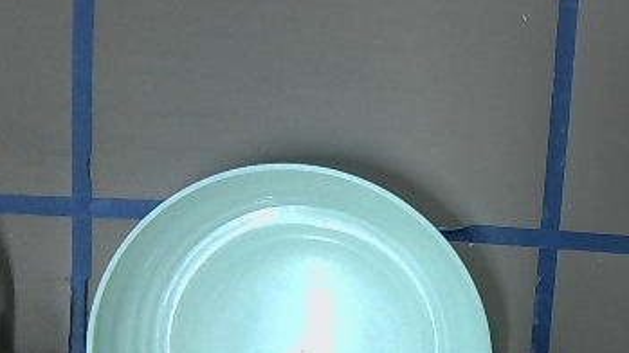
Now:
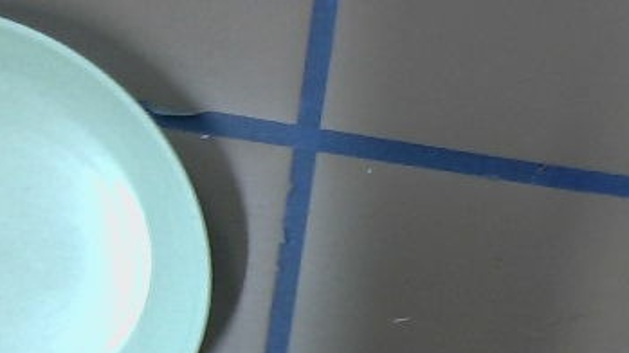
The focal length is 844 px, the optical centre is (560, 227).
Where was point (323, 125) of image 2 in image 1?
[561, 227]
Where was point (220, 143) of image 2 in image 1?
[482, 248]
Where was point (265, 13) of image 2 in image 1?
[514, 145]
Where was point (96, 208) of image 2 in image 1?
[393, 308]
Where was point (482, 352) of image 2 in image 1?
out of view
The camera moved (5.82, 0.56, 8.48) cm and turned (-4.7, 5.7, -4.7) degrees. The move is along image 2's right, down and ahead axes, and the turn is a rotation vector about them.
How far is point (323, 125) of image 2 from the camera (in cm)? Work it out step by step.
In image 1: (561, 227)
Lens distortion: small
With the camera's turn undone = (561, 227) rotated by (4.7, -5.7, 4.7) degrees = (480, 154)
Disparity in x = 480 - 323 = 157 px
Pixels from centre = 480 - 560 = -80 px
Depth = (focal length * move right - pixels from centre * move ahead) / disparity = (844 * 5.82 - (-80) * 8.48) / 157 = (4912.08 - (-678.4)) / 157 = 5590.48 / 157 = 35.6 cm
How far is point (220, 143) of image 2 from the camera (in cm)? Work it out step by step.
In image 1: (482, 248)
Lens distortion: small
With the camera's turn undone = (482, 248) rotated by (4.7, -5.7, 4.7) degrees = (397, 168)
Disparity in x = 397 - 220 = 177 px
Pixels from centre = 397 - 560 = -163 px
Depth = (focal length * move right - pixels from centre * move ahead) / disparity = (844 * 5.82 - (-163) * 8.48) / 177 = (4912.08 - (-1382.24)) / 177 = 6294.32 / 177 = 35.6 cm
